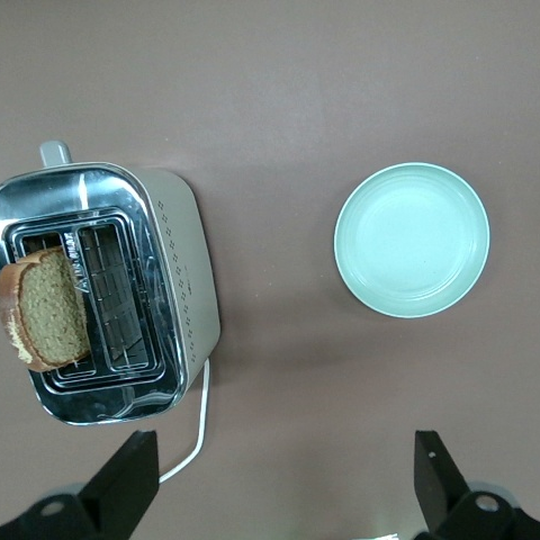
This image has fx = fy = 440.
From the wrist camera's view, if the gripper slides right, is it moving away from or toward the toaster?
away from
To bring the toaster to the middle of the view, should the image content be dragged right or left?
right
